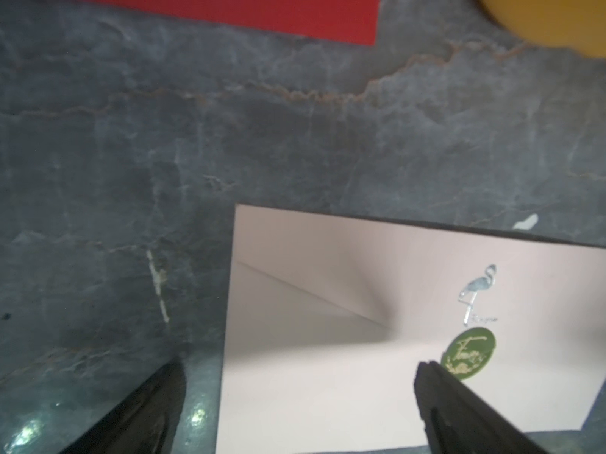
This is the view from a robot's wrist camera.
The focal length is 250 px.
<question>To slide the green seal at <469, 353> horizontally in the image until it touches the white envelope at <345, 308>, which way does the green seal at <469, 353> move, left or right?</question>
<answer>left</answer>
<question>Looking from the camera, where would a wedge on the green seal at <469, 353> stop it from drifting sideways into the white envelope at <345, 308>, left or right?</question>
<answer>left</answer>
